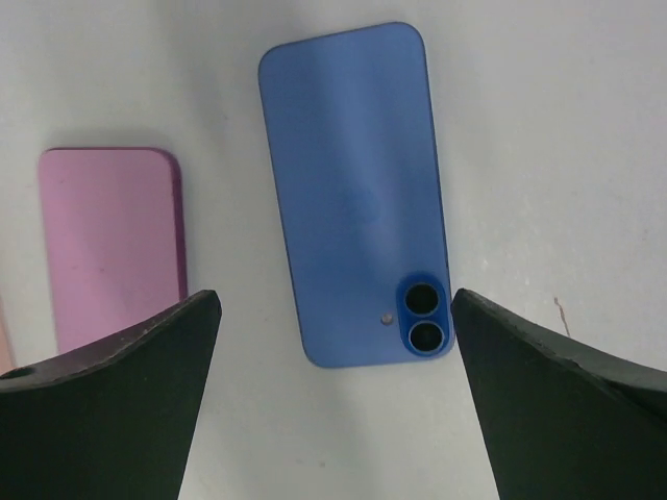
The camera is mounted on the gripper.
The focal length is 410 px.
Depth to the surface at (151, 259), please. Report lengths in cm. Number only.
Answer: 21.3
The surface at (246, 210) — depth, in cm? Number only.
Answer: 20.9
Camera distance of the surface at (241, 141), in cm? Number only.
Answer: 20.4
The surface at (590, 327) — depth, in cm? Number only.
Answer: 19.4
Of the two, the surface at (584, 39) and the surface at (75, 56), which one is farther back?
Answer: surface at (75, 56)
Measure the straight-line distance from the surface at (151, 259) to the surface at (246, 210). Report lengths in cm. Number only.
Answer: 5.6
